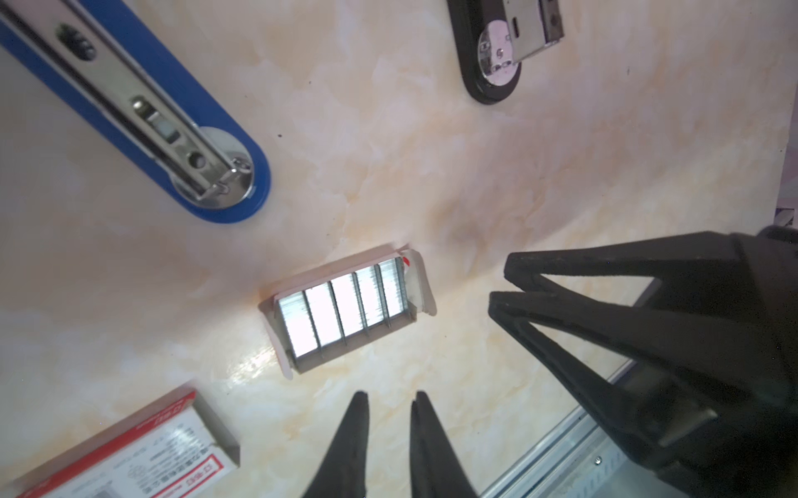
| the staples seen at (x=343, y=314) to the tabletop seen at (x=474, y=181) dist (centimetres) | 10.6 |
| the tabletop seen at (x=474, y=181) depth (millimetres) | 169 |
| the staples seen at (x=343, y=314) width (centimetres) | 4.7 |
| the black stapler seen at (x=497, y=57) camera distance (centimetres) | 14.7 |
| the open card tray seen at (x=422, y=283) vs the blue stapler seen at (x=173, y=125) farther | open card tray |
